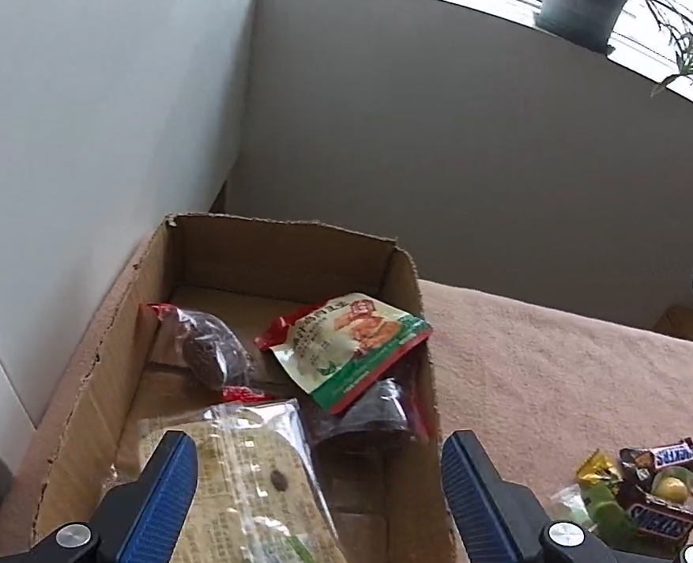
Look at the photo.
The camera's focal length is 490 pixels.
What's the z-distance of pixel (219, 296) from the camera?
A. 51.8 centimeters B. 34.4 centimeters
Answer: B
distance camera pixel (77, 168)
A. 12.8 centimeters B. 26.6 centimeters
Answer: B
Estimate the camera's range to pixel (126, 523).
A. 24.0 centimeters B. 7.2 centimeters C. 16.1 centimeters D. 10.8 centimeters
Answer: B
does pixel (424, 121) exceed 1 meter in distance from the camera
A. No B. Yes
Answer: A
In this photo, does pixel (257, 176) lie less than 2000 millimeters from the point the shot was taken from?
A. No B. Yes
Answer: B
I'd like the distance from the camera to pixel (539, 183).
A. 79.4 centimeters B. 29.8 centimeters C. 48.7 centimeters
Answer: A
